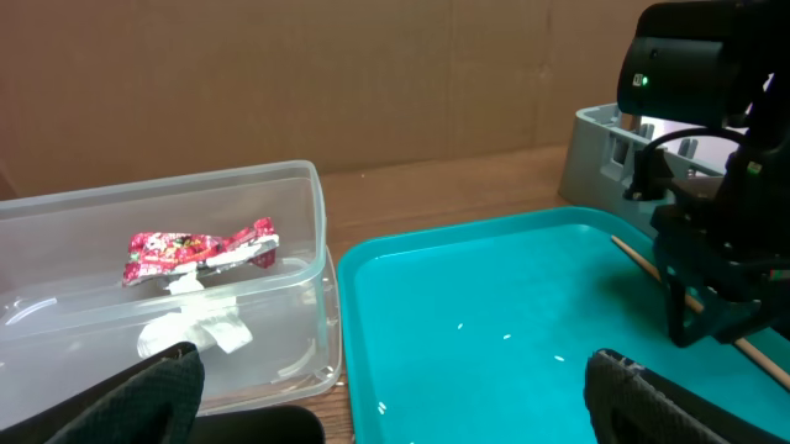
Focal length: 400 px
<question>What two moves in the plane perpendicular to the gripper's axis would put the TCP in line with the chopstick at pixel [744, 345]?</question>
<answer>right 25.5 centimetres, then down 13.6 centimetres</answer>
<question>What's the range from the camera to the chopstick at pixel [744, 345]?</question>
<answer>29.0 centimetres</answer>
